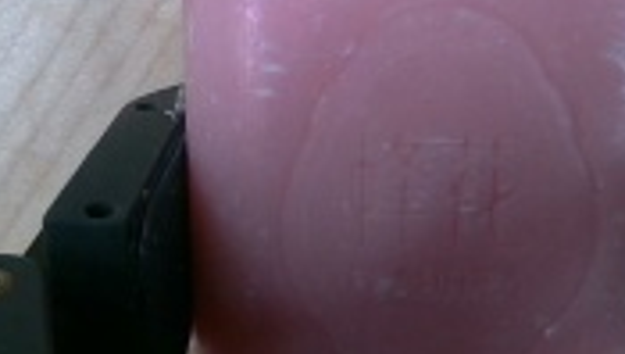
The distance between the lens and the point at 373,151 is 7.2cm.
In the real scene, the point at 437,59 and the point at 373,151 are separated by 1.0cm, point to point.
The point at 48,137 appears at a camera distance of 11.6cm.
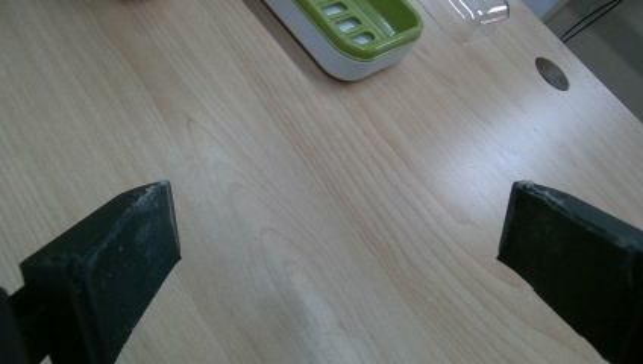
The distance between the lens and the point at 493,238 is 22.7cm.
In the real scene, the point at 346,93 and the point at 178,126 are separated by 11.9cm, point to point.
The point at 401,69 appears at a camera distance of 27.6cm.
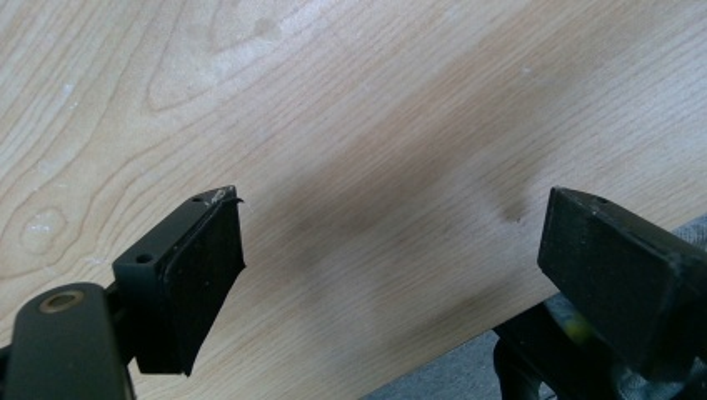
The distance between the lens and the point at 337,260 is 12.8cm.
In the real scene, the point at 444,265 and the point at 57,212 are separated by 14.2cm, point to point.
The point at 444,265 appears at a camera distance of 12.4cm.
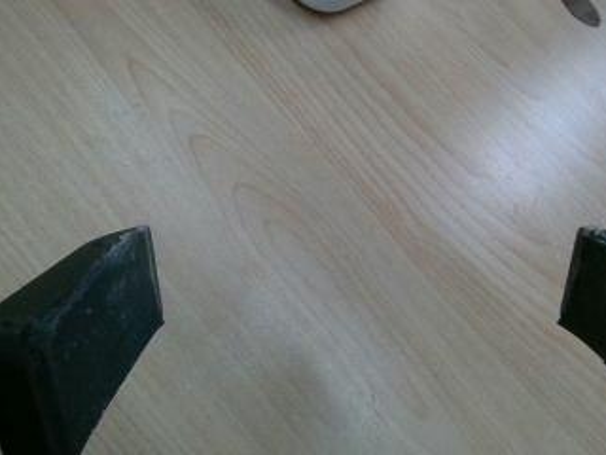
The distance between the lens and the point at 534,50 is 30.0cm.
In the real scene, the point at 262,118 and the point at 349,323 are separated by 10.5cm, point to point.
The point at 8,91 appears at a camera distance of 17.3cm.
